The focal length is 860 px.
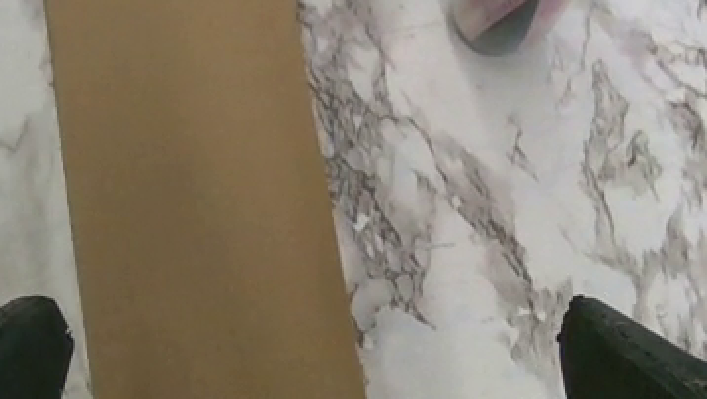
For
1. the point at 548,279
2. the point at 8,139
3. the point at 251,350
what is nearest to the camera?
the point at 251,350

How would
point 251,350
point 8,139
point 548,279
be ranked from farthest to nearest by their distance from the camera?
point 548,279 → point 8,139 → point 251,350

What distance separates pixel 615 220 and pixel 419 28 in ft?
0.44

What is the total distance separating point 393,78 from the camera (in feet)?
1.37

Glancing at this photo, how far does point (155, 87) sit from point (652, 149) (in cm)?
30.5

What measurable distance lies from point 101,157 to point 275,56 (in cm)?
4.9

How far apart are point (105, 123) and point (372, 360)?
0.708ft

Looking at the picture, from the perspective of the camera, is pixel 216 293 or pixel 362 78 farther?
pixel 362 78

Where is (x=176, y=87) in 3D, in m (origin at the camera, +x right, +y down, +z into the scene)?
(-0.042, -0.027, 0.205)

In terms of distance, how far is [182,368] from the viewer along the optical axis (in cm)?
19.0

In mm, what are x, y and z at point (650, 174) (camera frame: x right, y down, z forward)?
(149, -12, 432)

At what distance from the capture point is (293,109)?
21.0 cm

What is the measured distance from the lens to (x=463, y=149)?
41.6 centimetres

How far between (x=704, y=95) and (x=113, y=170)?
350 mm

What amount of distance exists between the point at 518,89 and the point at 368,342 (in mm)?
148

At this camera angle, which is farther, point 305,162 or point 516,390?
point 516,390

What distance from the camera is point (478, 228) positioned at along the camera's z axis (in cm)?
40.8

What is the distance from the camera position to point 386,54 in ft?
1.38

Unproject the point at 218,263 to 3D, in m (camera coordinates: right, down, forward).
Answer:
(-0.031, 0.015, 0.197)

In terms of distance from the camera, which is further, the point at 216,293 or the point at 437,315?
the point at 437,315

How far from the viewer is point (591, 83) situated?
0.44m

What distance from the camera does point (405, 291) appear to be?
0.39 meters

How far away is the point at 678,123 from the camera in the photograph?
0.44 m
